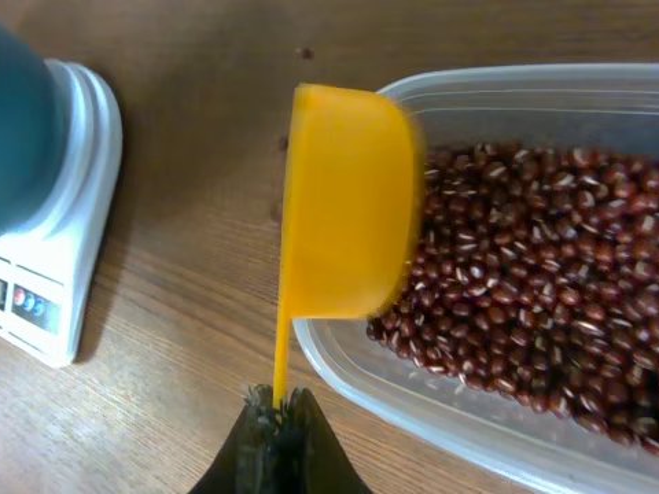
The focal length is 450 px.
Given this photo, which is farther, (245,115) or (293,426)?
(245,115)

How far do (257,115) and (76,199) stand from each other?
0.466 feet

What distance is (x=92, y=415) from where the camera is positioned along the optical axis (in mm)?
298

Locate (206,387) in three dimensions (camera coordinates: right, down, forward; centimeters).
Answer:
(-7.4, 8.5, 26.2)

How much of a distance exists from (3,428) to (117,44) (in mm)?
329

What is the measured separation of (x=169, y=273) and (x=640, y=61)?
271mm

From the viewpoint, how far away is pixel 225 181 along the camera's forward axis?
28.1 centimetres

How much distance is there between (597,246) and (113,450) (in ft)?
0.986

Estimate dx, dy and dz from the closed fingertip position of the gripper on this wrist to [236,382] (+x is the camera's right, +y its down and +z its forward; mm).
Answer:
(-45, 44, 160)

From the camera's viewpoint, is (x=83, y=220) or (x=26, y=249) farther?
(x=26, y=249)

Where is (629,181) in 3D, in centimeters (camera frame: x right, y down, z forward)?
(9.8, -2.1, 15.5)

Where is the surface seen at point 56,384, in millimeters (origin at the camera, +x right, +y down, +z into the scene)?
(-207, 105, 319)

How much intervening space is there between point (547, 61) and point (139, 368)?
0.291 metres

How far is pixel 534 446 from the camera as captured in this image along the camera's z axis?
132 millimetres

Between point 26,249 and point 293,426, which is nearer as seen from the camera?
point 293,426

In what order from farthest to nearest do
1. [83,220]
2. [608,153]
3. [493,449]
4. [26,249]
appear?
[26,249] → [83,220] → [608,153] → [493,449]

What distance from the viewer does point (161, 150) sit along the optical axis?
309 millimetres

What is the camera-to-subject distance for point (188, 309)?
0.277 m

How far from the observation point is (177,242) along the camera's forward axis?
0.289 m

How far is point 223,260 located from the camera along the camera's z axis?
272 millimetres

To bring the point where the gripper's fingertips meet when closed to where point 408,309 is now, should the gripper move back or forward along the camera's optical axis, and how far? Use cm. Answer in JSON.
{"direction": "forward", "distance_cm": 8.5}

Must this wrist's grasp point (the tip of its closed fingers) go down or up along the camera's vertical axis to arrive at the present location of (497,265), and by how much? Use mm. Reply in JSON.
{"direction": "up", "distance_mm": 28}

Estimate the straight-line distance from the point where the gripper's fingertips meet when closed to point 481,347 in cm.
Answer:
9.8

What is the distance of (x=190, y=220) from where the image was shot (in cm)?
28.8

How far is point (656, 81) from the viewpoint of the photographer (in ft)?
0.428

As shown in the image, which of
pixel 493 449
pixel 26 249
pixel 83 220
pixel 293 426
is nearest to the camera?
pixel 293 426

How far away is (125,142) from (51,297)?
0.417 ft
